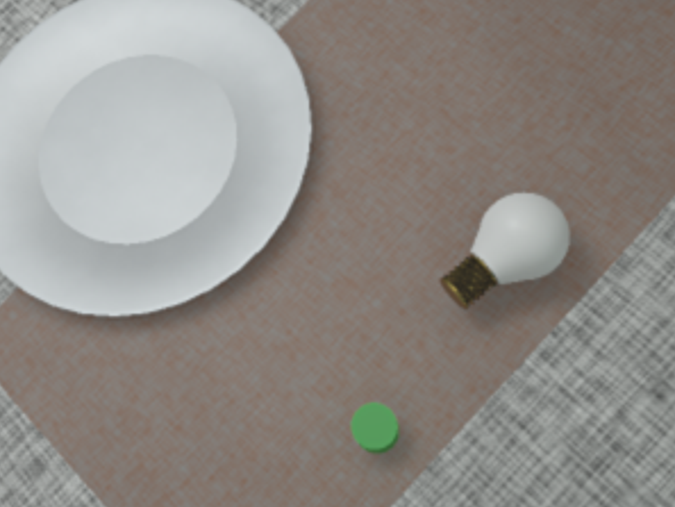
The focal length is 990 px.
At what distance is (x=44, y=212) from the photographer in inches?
27.44

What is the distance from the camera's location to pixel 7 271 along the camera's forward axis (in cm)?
67.4

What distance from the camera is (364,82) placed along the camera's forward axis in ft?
2.316

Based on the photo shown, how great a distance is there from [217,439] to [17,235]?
206 mm

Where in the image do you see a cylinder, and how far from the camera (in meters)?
(376, 428), 0.609 meters

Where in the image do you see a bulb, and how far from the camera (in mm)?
(510, 246), 606 mm

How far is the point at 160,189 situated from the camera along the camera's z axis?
694 millimetres

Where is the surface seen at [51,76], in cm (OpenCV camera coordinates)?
(-21.8, -13.5, 72.9)

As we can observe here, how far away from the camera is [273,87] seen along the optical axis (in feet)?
2.292

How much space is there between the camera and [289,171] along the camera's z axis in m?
0.674

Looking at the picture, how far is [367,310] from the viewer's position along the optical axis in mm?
654

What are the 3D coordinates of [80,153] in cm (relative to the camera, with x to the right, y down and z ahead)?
(-18.9, -7.4, 71.1)

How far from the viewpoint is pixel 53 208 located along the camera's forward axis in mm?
700

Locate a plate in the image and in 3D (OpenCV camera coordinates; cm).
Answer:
[135, 148], at (-14.8, -7.6, 70.7)
